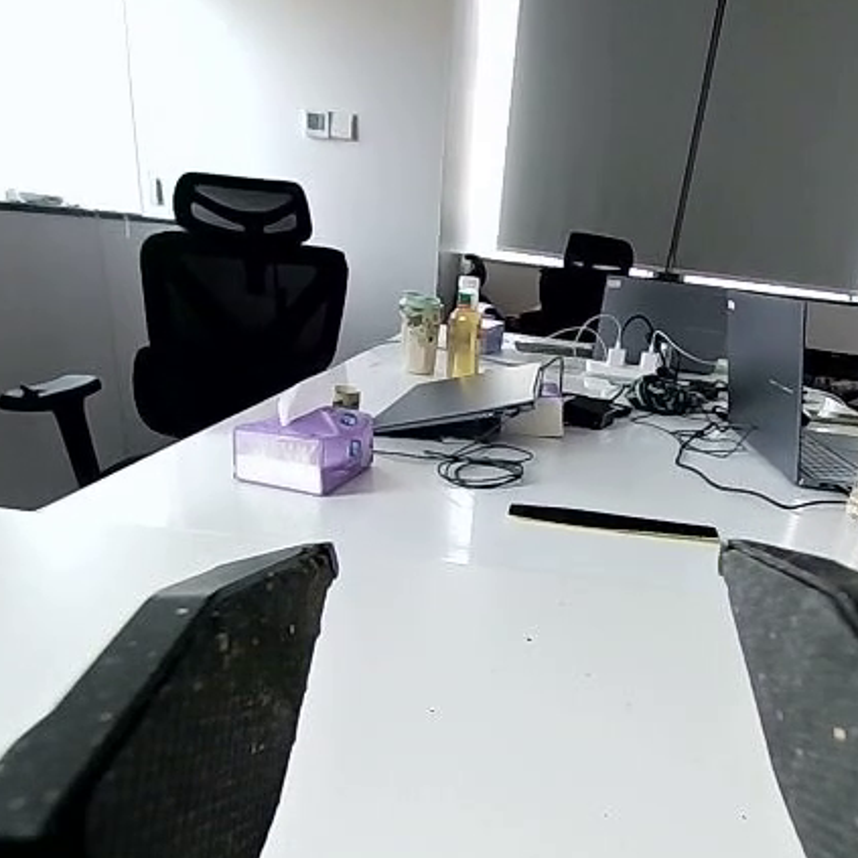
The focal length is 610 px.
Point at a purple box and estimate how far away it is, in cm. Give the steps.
Position in the image: (313, 453)
Edges: (234, 451), (372, 451)
Size in pixels = 372 - 234 = 138 px
Actual size ≈ 13.7 cm
Depth = focal length · actual size / size in pixels = 610 · 13.7 / 138 = 60.6 cm
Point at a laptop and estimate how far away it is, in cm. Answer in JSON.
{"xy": [767, 325], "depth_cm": 85.5}
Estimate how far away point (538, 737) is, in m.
0.34
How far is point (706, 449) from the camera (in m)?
0.93
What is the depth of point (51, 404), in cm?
110.4
